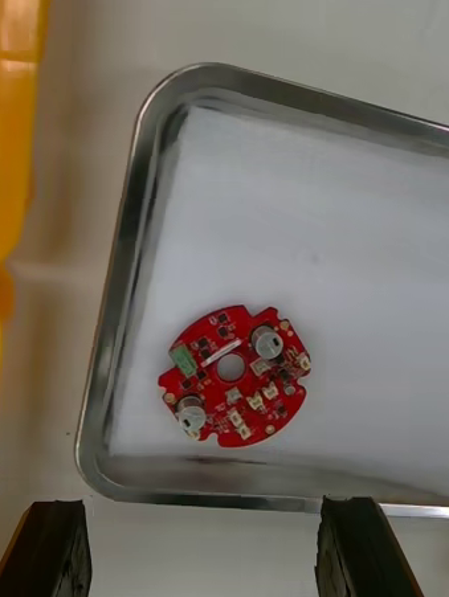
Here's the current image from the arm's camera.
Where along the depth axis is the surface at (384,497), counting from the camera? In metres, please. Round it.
0.39

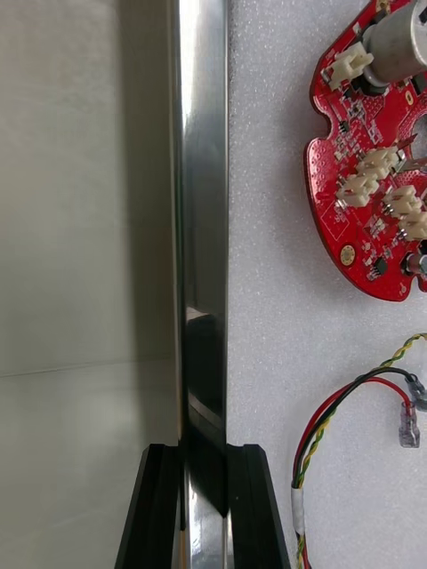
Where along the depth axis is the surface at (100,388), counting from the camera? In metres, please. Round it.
0.13

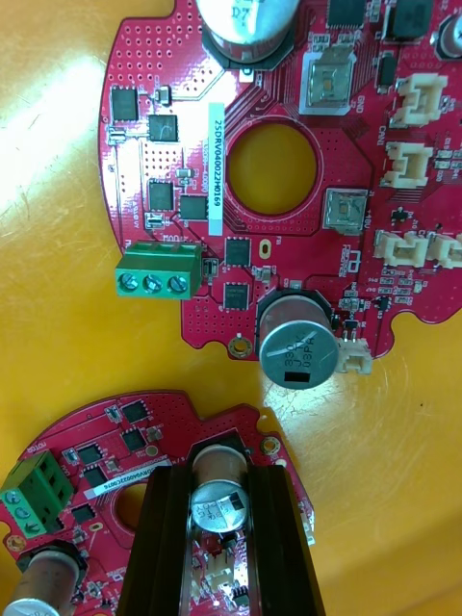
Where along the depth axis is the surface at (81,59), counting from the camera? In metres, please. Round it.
0.08

